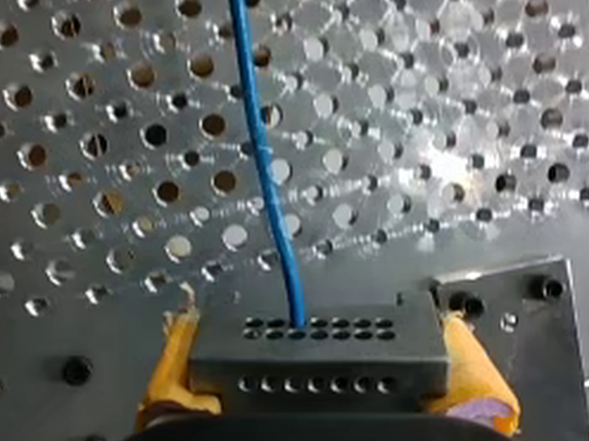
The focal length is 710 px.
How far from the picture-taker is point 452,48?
0.254 metres

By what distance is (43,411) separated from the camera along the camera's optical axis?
248mm

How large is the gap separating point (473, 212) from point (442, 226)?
1.3 cm

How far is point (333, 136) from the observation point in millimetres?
251

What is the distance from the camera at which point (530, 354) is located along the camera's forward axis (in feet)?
0.859

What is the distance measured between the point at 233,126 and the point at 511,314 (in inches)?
4.77

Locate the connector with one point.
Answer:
(319, 342)

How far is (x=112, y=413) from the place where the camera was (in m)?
0.251

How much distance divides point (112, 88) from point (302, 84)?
0.210 feet

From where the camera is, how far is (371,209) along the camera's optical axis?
255 mm

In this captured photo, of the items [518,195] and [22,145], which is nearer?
[22,145]

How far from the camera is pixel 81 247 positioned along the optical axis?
0.245 m

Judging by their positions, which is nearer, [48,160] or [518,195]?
[48,160]

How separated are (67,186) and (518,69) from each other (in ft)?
0.535

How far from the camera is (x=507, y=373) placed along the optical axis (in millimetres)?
262

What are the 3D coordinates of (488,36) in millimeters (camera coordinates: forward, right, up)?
(255, 69, 65)

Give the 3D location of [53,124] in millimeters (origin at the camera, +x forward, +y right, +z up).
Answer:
(242, -80, 32)
